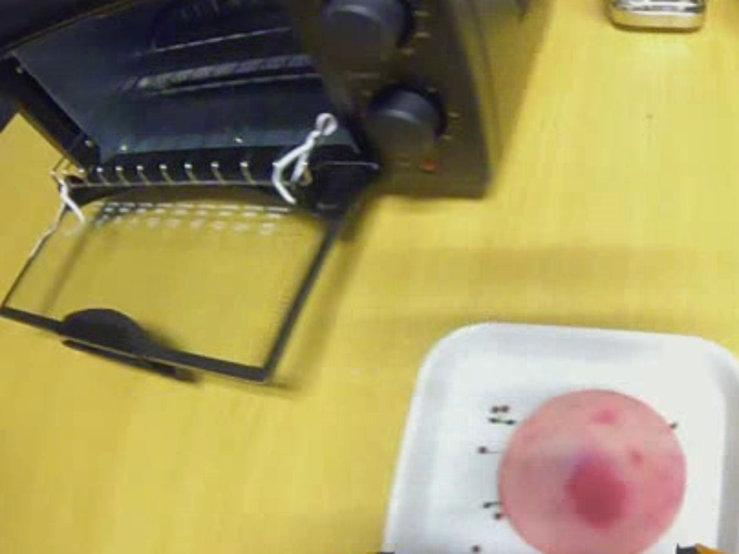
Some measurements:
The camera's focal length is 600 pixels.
Measured from the camera, the closer of the white square plate located at x=454, y=514 and the spot at x=207, y=401 is the white square plate located at x=454, y=514.
The distance of the black toaster oven located at x=308, y=21 from the spot at x=97, y=351 is about 283 millimeters.
From the look of it, the spot at x=88, y=304 is 413 millimeters from the camera.
The distance separating the white square plate located at x=454, y=514 and the spot at x=88, y=304 is roughly 315 millimeters.
The real-world distance between the spot at x=207, y=401 and the spot at x=546, y=42 is approximately 364 millimeters.
The image puts the spot at x=560, y=225 at a depth of 315 millimeters.
Of the black toaster oven located at x=308, y=21 and the spot at x=546, y=42, the camera is closer to the black toaster oven located at x=308, y=21.
